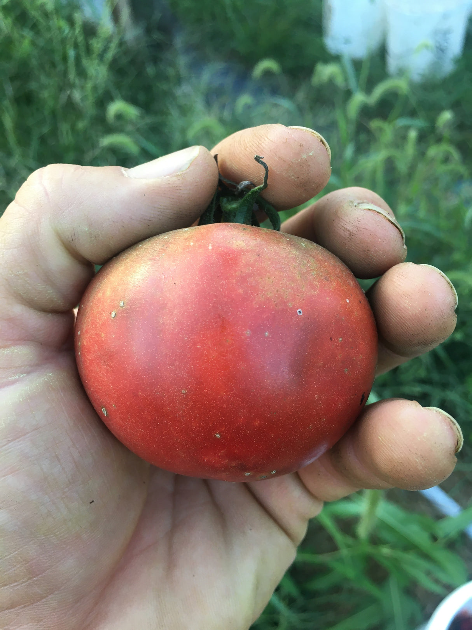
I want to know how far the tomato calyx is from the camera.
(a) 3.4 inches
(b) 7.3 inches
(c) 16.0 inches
(b) 7.3 inches
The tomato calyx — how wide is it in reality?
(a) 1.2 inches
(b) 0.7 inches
(b) 0.7 inches
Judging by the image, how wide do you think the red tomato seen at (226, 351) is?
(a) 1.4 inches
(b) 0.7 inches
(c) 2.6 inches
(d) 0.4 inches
(c) 2.6 inches
